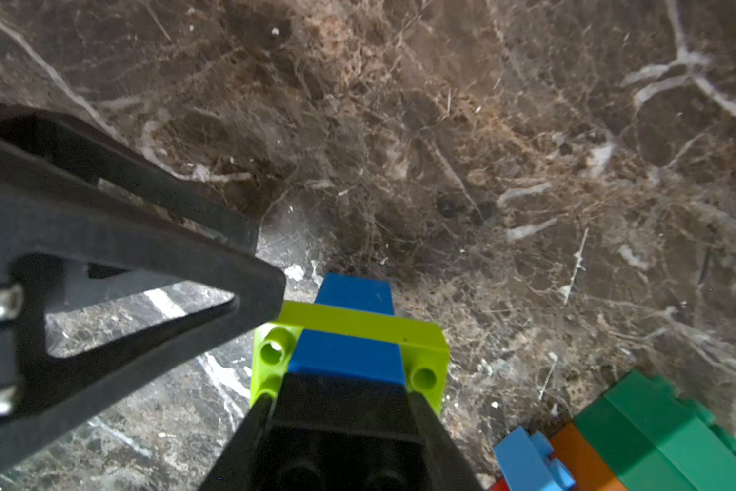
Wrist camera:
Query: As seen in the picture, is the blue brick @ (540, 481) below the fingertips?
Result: yes
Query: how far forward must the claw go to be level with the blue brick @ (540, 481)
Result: about 1.9 centimetres
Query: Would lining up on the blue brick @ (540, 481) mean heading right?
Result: yes
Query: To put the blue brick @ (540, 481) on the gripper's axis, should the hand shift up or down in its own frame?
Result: down
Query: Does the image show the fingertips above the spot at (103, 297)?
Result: no
